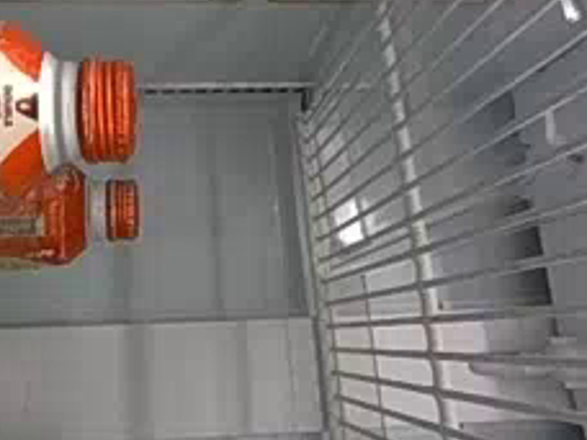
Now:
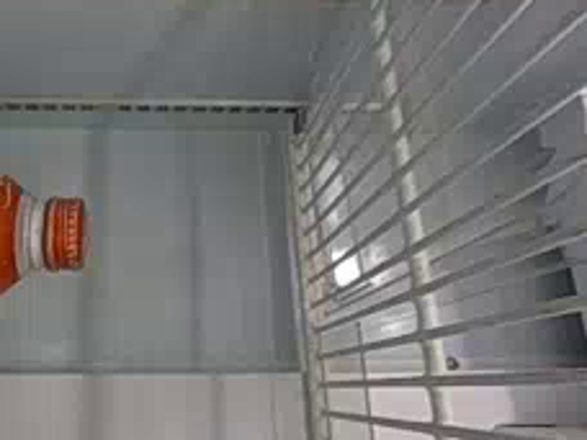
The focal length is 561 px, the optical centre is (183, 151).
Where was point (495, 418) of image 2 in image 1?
[475, 347]
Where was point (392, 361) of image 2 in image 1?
[394, 305]
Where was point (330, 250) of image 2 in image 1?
[336, 215]
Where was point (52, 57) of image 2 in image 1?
[92, 51]
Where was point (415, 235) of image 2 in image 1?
[414, 207]
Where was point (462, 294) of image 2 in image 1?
[452, 253]
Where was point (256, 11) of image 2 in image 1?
[275, 12]
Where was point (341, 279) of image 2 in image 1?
[346, 239]
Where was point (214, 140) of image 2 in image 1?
[230, 117]
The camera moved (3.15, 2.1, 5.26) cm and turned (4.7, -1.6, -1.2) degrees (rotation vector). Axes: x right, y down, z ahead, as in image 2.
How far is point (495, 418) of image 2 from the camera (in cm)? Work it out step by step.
In image 1: (475, 347)
Lens distortion: small
With the camera's turn undone = (475, 347) rotated by (-4.7, 1.6, 1.2) degrees = (501, 410)
Parallax in y = 410 - 418 = -8 px, too small to triangulate
Depth ~ 35.8 cm
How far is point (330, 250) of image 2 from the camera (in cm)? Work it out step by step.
In image 1: (336, 215)
Lens distortion: small
With the camera's turn undone = (336, 215) rotated by (-4.7, 1.6, 1.2) degrees = (353, 266)
Parallax in x = 353 - 330 = 23 px
Pixels from centre = 353 - 183 = 170 px
Depth = (focal length * move right - pixels from centre * move ahead) / parallax = (561 * 3.15 - 170 * 5.26) / 23 = (1767.15 - 894.2) / 23 = 872.95 / 23 = 38.0 cm
